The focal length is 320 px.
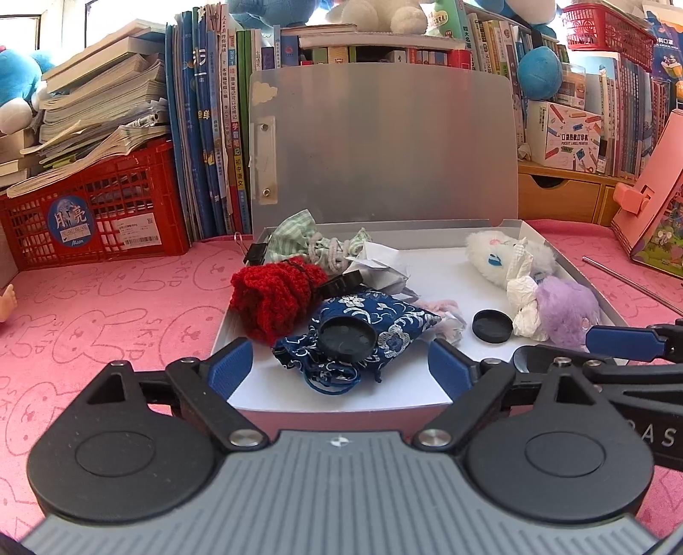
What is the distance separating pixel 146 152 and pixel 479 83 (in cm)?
38.9

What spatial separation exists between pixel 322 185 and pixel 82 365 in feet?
0.98

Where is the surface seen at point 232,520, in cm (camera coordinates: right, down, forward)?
(-1.7, 4.0, 3.7)

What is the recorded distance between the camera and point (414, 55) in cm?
31.8

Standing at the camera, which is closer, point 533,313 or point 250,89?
point 533,313

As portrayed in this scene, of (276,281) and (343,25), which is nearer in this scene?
(276,281)

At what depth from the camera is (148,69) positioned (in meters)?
0.25

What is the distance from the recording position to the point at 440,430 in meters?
0.06

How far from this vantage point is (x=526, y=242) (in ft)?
0.89

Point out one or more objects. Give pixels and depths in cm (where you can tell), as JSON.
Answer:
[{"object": "black round cap", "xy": [347, 337], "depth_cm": 18.1}, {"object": "open white box", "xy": [342, 406]}, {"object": "pink counter", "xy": [107, 308], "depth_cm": 25.9}]

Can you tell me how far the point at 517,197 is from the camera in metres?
0.34

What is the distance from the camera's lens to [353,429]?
0.15 metres

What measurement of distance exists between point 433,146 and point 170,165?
0.993ft

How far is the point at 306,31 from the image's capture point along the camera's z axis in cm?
29.7

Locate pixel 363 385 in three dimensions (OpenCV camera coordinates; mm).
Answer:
(13, 72, 188)

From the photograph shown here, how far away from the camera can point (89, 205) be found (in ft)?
1.03

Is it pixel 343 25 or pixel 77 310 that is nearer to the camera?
pixel 77 310

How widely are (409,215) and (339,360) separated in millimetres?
225
